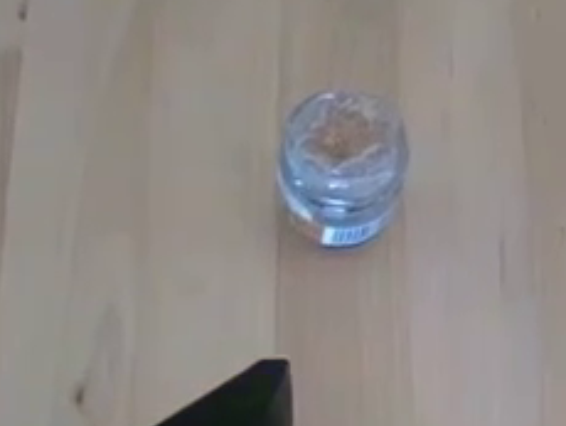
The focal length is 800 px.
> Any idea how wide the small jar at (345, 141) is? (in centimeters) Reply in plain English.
The small jar at (345, 141) measures 3.9 centimetres across.
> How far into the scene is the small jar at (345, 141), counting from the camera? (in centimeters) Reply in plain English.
The camera's distance to the small jar at (345, 141) comes out to 24.2 centimetres.
